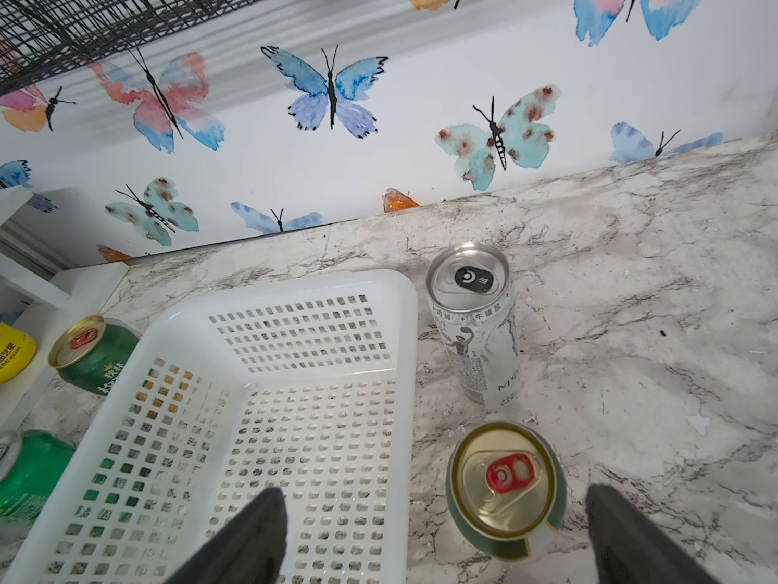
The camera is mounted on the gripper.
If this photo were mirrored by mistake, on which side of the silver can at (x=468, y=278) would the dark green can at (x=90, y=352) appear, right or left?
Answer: right
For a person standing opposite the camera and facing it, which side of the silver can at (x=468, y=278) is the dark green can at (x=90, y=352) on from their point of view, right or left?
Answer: right
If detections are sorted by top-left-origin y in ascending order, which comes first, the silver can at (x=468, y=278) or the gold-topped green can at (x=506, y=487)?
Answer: the silver can
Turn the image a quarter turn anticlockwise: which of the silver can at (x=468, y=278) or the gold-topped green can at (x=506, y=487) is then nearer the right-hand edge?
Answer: the gold-topped green can
